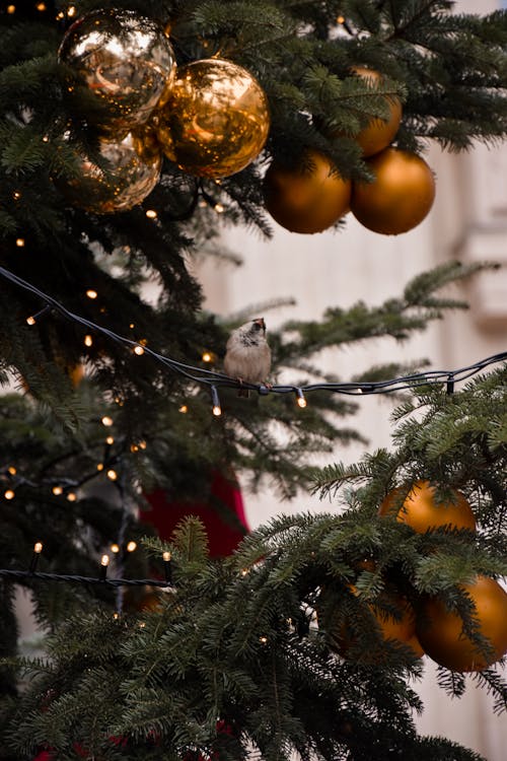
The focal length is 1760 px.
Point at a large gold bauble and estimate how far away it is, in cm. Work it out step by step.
Location: (118, 67)
Endpoints: (104, 10), (132, 128)
Size in the image = sqrt((132 - 104)^2 + (128 - 10)^2) = 121 px
Real size ≈ 17.0 cm
Depth = focal length * real size / size in the image = 1760 * 17.0 / 121 = 247.3 cm
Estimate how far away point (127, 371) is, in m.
2.991
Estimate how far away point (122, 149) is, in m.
2.612
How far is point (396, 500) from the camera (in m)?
2.300
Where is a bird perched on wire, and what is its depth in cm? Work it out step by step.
Location: (248, 354)
Endpoints: (244, 396), (251, 320)
Size in the image = sqrt((251 - 244)^2 + (396 - 320)^2) = 76 px
Real size ≈ 12.2 cm
Depth = focal length * real size / size in the image = 1760 * 12.2 / 76 = 282.5 cm
